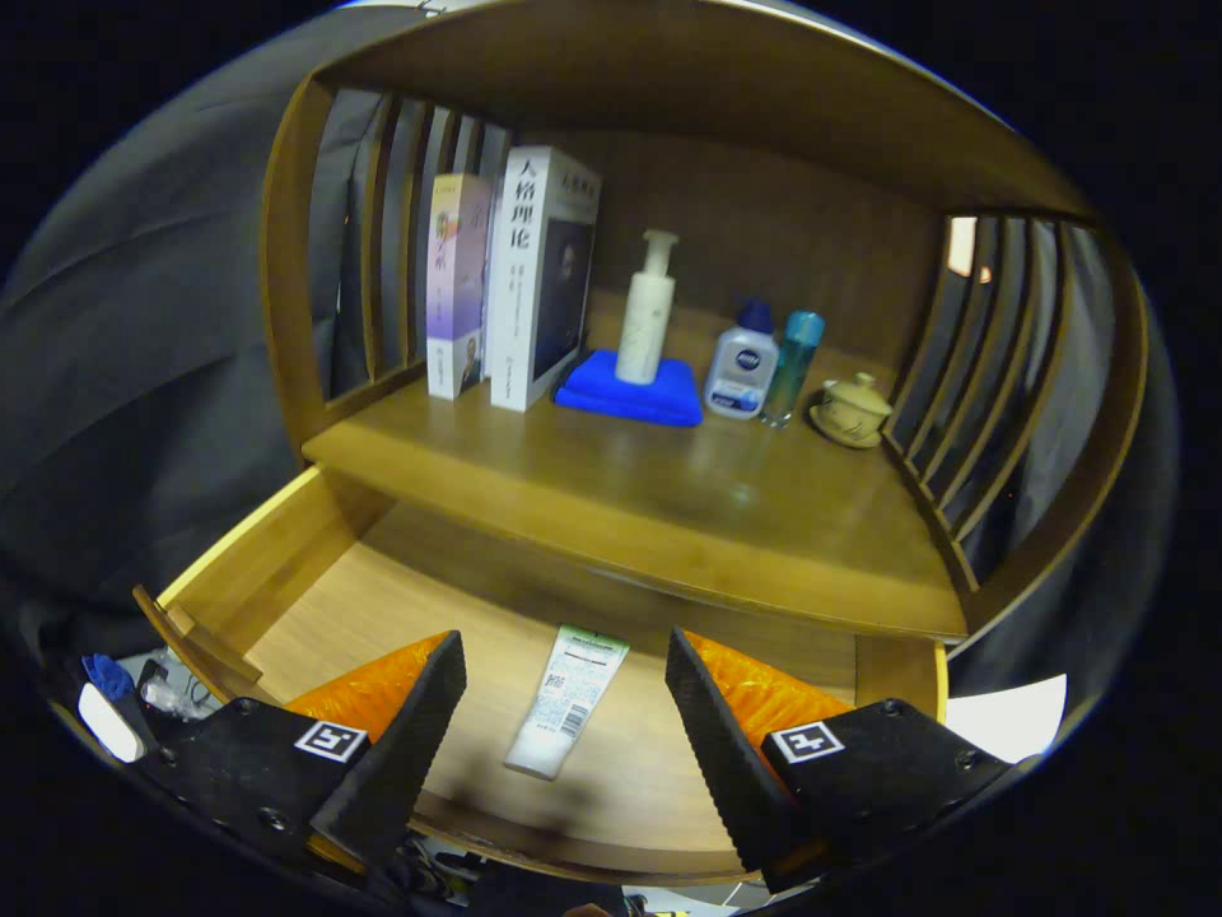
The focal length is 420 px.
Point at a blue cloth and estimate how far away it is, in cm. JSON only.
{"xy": [660, 403], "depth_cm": 36.2}
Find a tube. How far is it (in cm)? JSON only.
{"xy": [586, 657], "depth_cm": 27.1}
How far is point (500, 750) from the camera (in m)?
0.211
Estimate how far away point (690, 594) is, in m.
0.216
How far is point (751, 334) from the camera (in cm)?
33.9
